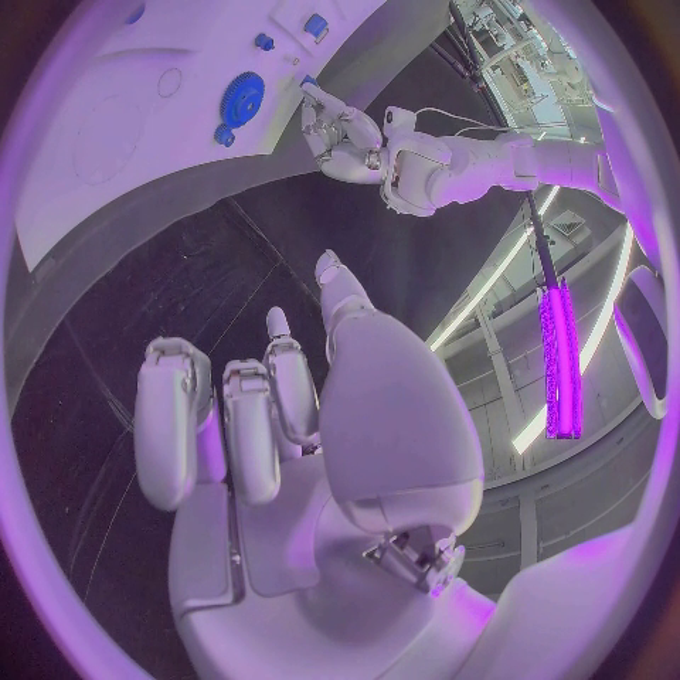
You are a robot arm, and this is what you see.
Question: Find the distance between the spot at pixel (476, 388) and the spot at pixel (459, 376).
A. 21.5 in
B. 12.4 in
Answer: B.

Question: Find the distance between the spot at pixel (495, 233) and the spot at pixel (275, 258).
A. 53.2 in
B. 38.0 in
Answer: A.

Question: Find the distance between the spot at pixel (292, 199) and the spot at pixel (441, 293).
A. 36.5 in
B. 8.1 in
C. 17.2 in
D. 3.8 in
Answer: A.

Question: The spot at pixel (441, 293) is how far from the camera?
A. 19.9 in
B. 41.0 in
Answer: B.

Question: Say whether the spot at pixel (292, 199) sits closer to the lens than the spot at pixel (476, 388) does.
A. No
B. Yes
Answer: B.

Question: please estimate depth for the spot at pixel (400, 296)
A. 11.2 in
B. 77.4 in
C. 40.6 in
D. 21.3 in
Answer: C.

